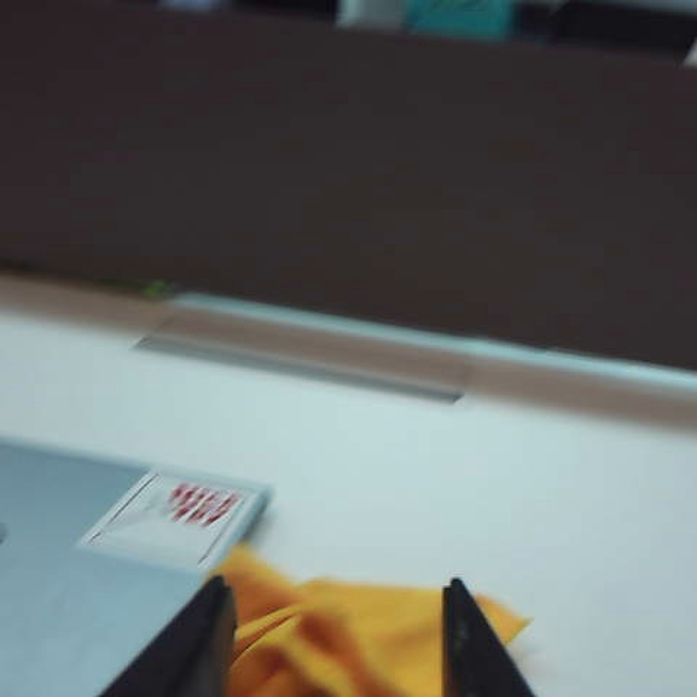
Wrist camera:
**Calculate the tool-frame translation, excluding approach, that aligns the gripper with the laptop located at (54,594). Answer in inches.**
left: 7.9 in, then down: 9.8 in

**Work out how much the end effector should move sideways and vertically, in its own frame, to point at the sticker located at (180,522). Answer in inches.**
left: 6.0 in, then down: 10.4 in

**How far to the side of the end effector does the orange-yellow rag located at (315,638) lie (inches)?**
left: 1.6 in

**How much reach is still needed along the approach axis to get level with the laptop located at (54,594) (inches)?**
around 7.5 in

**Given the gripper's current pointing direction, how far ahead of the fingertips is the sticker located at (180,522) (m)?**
around 0.264 m

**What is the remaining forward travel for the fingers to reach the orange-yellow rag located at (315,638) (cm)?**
around 15.9 cm

